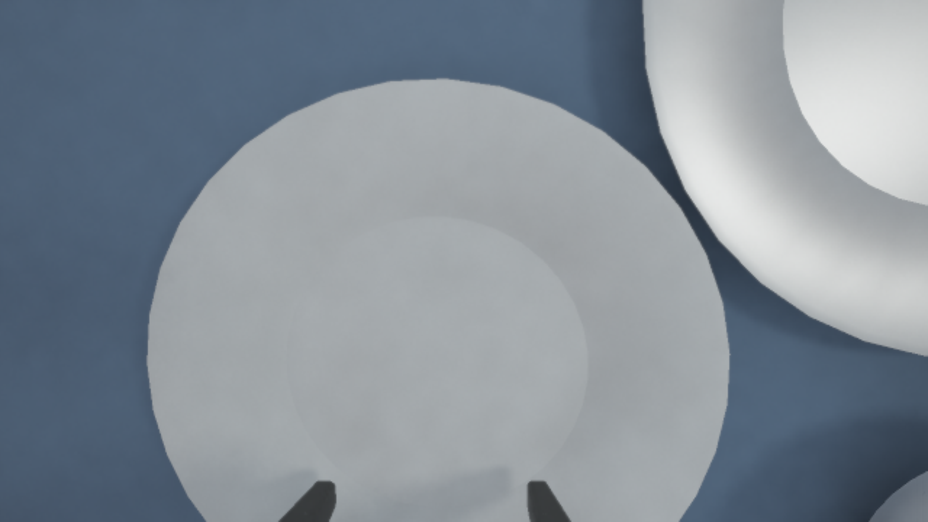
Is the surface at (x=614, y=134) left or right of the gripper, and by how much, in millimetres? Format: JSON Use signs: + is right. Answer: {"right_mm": 58}
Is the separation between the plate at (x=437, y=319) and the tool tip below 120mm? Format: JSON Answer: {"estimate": true}
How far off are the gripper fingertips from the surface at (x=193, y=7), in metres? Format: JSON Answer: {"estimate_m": 0.171}
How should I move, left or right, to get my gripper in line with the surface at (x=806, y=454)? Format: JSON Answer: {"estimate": "right"}
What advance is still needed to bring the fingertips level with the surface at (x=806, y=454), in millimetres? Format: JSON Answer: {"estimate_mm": 14}
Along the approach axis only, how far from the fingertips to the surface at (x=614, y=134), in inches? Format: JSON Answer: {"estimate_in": 0.6}
